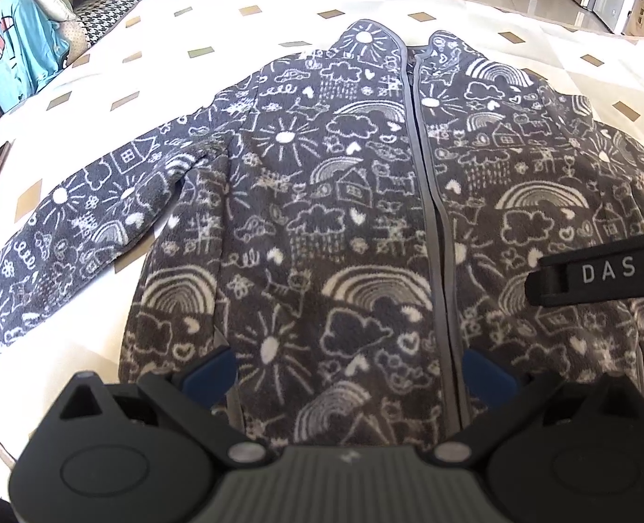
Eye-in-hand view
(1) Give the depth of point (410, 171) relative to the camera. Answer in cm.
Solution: From where the picture was taken, point (410, 171) is about 25.7 centimetres away.
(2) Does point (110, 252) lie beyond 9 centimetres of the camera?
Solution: Yep.
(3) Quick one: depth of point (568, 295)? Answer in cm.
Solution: The camera is separated from point (568, 295) by 9.7 centimetres.
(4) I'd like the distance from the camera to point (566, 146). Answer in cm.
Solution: Seen from the camera, point (566, 146) lies at a depth of 24.8 centimetres.
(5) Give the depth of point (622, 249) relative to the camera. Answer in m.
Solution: The camera sees point (622, 249) at a depth of 0.076 metres.
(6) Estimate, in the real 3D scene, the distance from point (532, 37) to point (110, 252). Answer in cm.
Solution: The distance separating point (532, 37) and point (110, 252) is roughly 73.7 centimetres.
